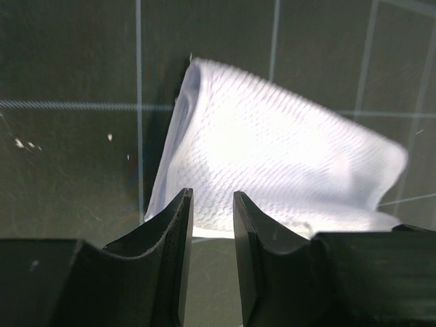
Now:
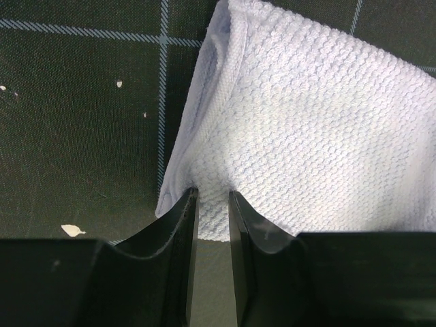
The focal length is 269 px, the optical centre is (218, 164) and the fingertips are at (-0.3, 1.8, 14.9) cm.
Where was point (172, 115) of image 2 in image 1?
[148, 156]
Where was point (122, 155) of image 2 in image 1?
[112, 187]
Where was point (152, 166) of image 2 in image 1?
[134, 194]
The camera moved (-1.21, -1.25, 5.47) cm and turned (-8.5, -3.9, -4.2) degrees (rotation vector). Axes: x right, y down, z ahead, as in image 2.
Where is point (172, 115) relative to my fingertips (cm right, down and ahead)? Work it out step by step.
In image 1: (148, 156)
Lens distortion: small
Without the rotation = (148, 156) rotated by (8.5, 3.9, 4.2) degrees = (168, 112)
Parallax in x = 168 - 172 = -4 px, too small to triangulate
Depth by eye ≈ 13.4 cm
Right of the camera = (x - centre x) × depth / focal length = (172 - 218) × 13.4 / 269 = -2.3 cm
Down from the camera = (y - centre y) × depth / focal length = (115 - 164) × 13.4 / 269 = -2.4 cm
Offset = (right, down, depth) - fingertips = (-2.3, -2.4, 13.4) - (-0.3, 1.8, 14.9) = (-2.0, -4.2, -1.5) cm
Between the fingers? no
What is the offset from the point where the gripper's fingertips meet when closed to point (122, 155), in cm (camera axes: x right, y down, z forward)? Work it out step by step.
In image 1: (112, 187)
Lens distortion: small
Without the rotation = (112, 187) rotated by (8.5, 3.9, 4.2) degrees = (133, 140)
Parallax in y = 140 - 155 = -15 px
Pixels from centre = 140 - 164 = -24 px
Depth = (focal length × move down - pixels from centre × move ahead) / parallax = (269 × (-1.25) - (-24) × 5.47) / (-15) = (-336.25 - (-131.28)) / (-15) = -204.97 / (-15) = 13.7 cm
Right of the camera = (x - centre x) × depth / focal length = (122 - 218) × 13.7 / 269 = -4.9 cm
Down from the camera = (y - centre y) × depth / focal length = (155 - 164) × 13.7 / 269 = -0.5 cm
Offset = (right, down, depth) - fingertips = (-4.9, -0.5, 13.7) - (-0.3, 1.8, 14.9) = (-4.6, -2.3, -1.2) cm
Between the fingers? no
